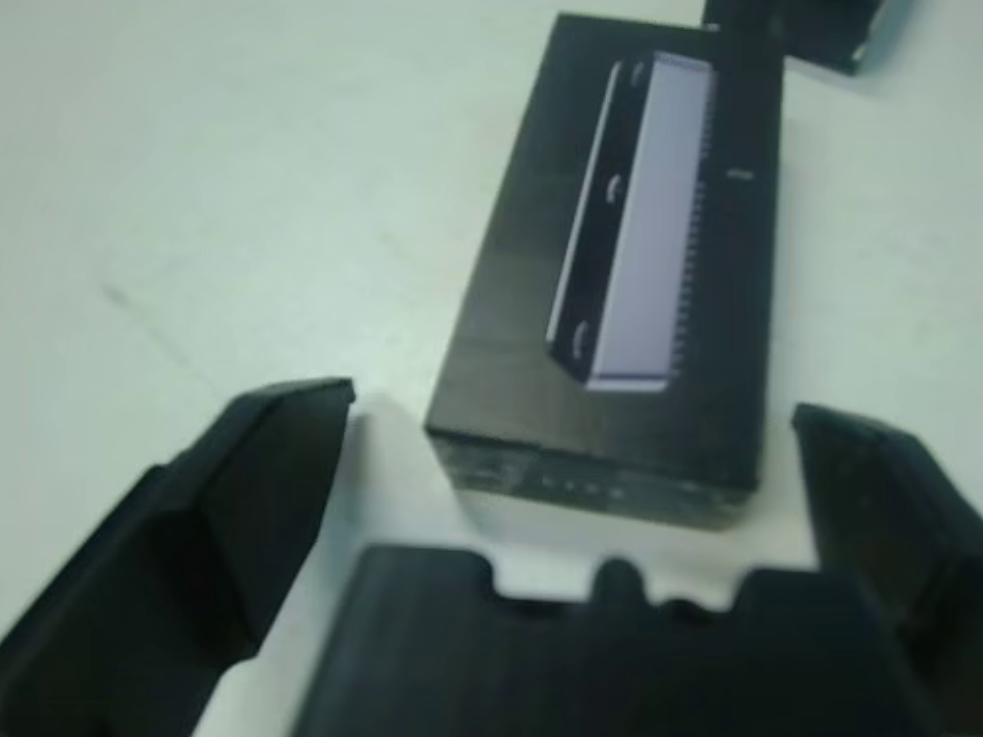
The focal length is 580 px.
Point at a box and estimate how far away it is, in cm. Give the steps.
Position in the image: (602, 378)
Edge pixels: (483, 243), (769, 290)
Span in the image = √((769 - 483)² + (290 - 243)²) = 290 px
True span ≈ 5.3 cm
Distance from the camera = focal length · true span / span in the image = 580 · 5.3 / 290 = 10.6 cm
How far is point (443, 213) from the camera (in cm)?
14.3
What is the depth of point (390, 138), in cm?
15.3
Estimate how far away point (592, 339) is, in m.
0.101
